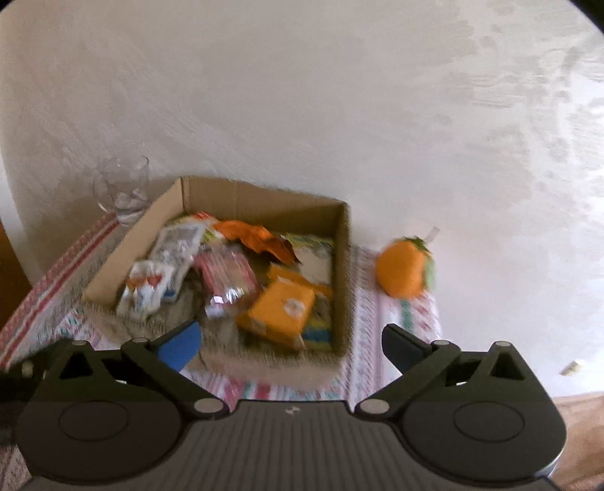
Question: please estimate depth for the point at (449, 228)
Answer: About 0.389 m

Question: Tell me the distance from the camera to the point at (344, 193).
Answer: About 0.390 m

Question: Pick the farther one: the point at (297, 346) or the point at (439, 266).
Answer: The point at (439, 266)

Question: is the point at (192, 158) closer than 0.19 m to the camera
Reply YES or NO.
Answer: NO

